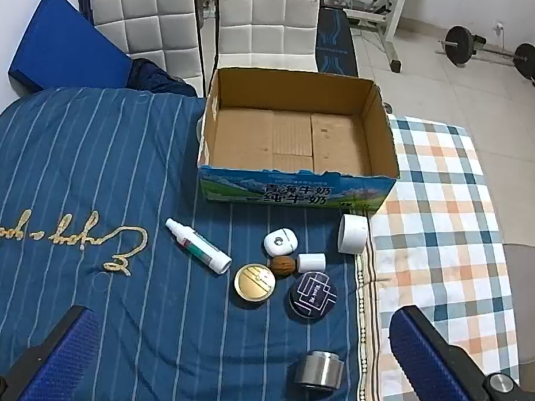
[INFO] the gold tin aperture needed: 0.057m
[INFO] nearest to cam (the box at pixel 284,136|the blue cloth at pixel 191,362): The blue cloth
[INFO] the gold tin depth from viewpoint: 0.519m
